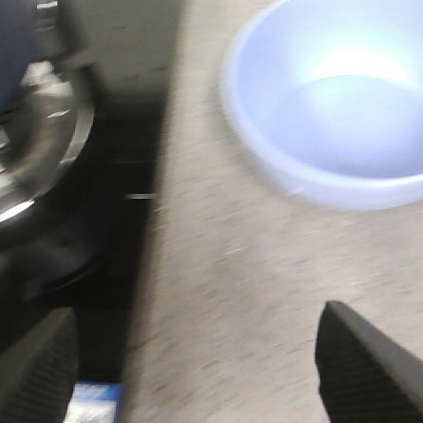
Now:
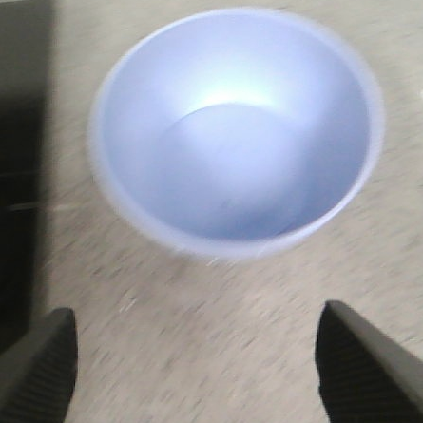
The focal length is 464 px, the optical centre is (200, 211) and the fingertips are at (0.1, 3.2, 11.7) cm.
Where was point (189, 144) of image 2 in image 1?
[311, 109]
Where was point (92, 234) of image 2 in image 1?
[208, 185]
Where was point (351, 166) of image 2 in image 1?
out of view
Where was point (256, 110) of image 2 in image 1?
[380, 82]
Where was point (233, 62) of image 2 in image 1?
[364, 30]
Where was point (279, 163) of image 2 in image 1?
[403, 131]
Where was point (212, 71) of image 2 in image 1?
[342, 39]
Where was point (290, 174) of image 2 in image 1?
[414, 141]
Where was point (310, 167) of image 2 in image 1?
out of view
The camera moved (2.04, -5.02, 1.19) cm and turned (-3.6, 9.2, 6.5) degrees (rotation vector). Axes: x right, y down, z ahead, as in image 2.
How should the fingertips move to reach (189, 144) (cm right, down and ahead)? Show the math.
Match in image 1: (311, 109)
Lens distortion: small
With the camera's turn undone = (311, 109) rotated by (3.6, -9.2, -6.5) degrees = (222, 73)
Shift in y = 73 - 144 = -71 px
Pixels from centre = 73 - 211 = -138 px
Depth = (focal length * move down - pixels from centre * move ahead) / shift = (464 * (-5.02) - (-138) * 1.19) / (-71) = (-2329.28 - (-164.22)) / (-71) = -2165.06 / (-71) = 30.5 cm
Right of the camera = (x - centre x) * depth / focal length = (189 - 200) * 30.5 / 464 = -0.7 cm
Down from the camera = (y - centre y) * depth / focal length = (144 - 211) * 30.5 / 464 = -4.4 cm
From the fingertips = (right, down, depth) - fingertips = (-0.7, -4.4, 30.5) - (0.1, 3.2, 11.7) = (-0.8, -7.6, 18.8) cm
Would the fingertips close on that exact spot? no
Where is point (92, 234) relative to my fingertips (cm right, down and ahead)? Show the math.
Match in image 1: (208, 185)
Lens distortion: small
With the camera's turn undone = (208, 185) rotated by (3.6, -9.2, -6.5) degrees = (128, 159)
Shift in y = 159 - 234 = -75 px
Pixels from centre = 159 - 211 = -52 px
Depth = (focal length * move down - pixels from centre * move ahead) / shift = (464 * (-5.02) - (-52) * 1.19) / (-75) = (-2329.28 - (-61.88)) / (-75) = -2267.4 / (-75) = 30.2 cm
Right of the camera = (x - centre x) * depth / focal length = (92 - 200) * 30.2 / 464 = -7.0 cm
Down from the camera = (y - centre y) * depth / focal length = (234 - 211) * 30.2 / 464 = 1.5 cm
From the fingertips = (right, down, depth) - fingertips = (-7.0, 1.5, 30.2) - (0.1, 3.2, 11.7) = (-7.1, -1.7, 18.5) cm
Would the fingertips close on that exact spot? no
